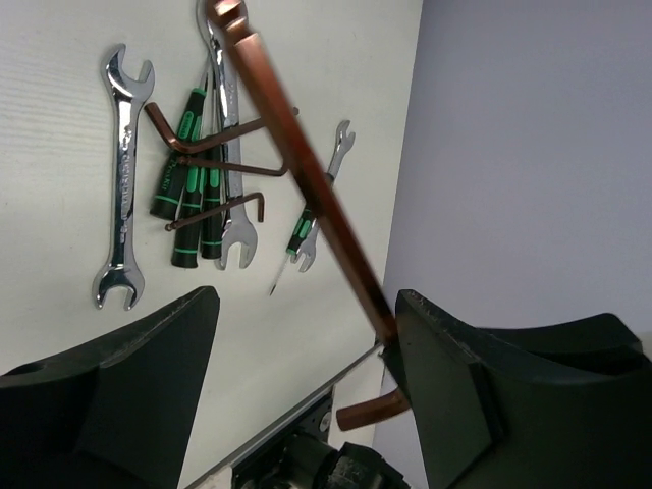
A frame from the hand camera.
Placing cropped thumbnails of the silver wrench at (129, 94) and the thick brown hex key at (242, 45) side by side in their original left-to-right order, which would be at the left end, the thick brown hex key at (242, 45) or the silver wrench at (129, 94)? Answer in JSON.
Answer:
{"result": "the silver wrench"}
If the thick brown hex key at (242, 45) and the silver wrench at (129, 94) were slid sideways until both sat on one line of sight from the camera, which would be hidden behind the other, the thick brown hex key at (242, 45) or the silver wrench at (129, 94)? Answer in JSON.
Answer:
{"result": "the silver wrench"}
Were both items moved onto the same ray from the camera without changing their distances, which would be the occluder, the thick brown hex key at (242, 45) or the silver wrench at (129, 94)? Answer in JSON.
Answer:
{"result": "the thick brown hex key"}
Which horizontal direction in the image must a gripper holding the thick brown hex key at (242, 45) go to deliver it to the silver wrench at (129, 94), left or right? Answer in JSON.
Answer:
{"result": "left"}
